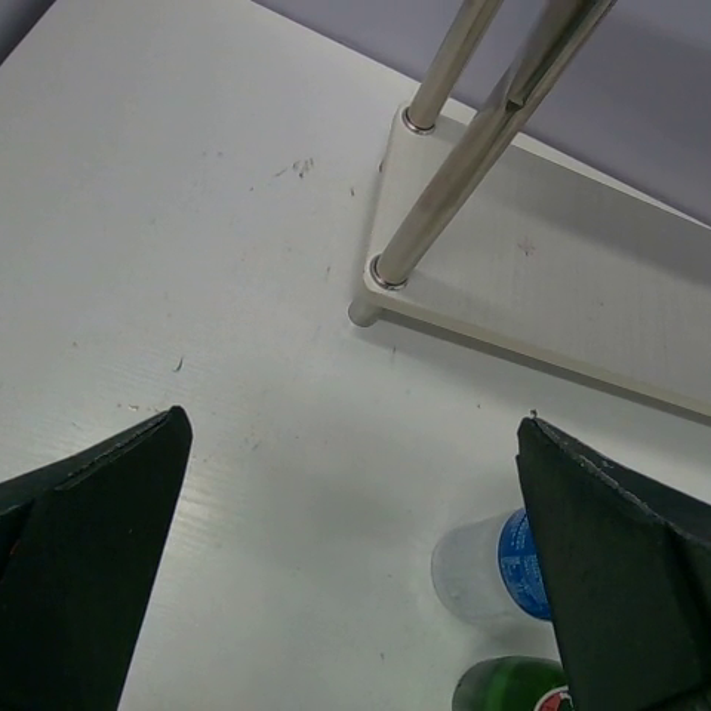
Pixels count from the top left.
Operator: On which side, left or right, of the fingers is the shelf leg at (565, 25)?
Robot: Right
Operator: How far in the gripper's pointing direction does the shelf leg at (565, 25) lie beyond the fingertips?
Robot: Around 17.4 centimetres
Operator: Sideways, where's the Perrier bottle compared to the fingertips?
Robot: Right 8.7 centimetres
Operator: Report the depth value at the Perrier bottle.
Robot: Around 34.0 centimetres
